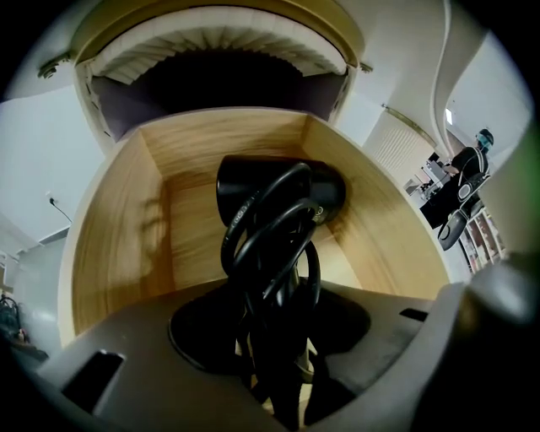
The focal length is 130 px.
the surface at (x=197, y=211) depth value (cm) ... 14
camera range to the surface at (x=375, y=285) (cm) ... 11
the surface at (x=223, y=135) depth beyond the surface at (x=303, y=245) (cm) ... 4
